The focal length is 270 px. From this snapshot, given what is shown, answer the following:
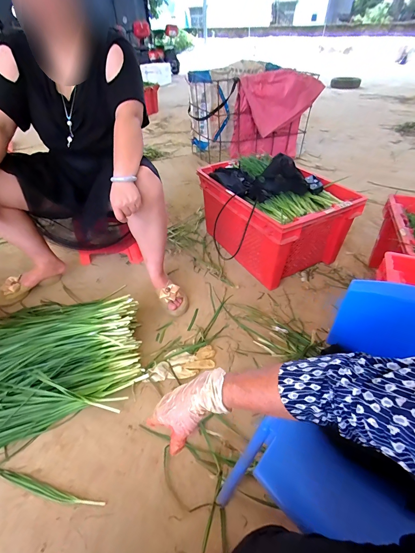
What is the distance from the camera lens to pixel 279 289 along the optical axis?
112.4cm

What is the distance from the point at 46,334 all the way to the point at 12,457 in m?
0.298

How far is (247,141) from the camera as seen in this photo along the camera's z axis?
2.063 m

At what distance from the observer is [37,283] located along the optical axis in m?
1.109

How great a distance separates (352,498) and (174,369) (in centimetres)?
53.4

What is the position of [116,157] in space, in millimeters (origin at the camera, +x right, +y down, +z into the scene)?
(-261, -341, 788)

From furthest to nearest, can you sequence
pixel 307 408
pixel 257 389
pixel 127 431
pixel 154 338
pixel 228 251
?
pixel 228 251
pixel 154 338
pixel 127 431
pixel 257 389
pixel 307 408

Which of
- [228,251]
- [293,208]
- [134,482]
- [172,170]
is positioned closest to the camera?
[134,482]

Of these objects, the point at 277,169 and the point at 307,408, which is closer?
the point at 307,408

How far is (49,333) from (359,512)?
2.608 feet

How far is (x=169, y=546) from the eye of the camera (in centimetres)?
55.6

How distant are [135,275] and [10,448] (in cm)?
69.2

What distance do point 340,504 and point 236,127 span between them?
2053 mm

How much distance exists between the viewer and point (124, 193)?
0.737 meters

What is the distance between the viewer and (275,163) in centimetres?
104.1

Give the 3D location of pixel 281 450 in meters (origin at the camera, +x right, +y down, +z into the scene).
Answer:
(0.126, 0.297, 0.469)

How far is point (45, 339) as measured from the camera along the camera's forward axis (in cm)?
77.3

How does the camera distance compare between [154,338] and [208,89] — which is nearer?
[154,338]

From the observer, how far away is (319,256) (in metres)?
1.204

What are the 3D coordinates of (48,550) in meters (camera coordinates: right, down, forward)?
(-0.322, 0.555, 0.554)

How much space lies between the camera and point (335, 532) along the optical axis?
0.399m

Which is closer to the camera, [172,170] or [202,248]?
[202,248]

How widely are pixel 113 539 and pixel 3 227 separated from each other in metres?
0.909
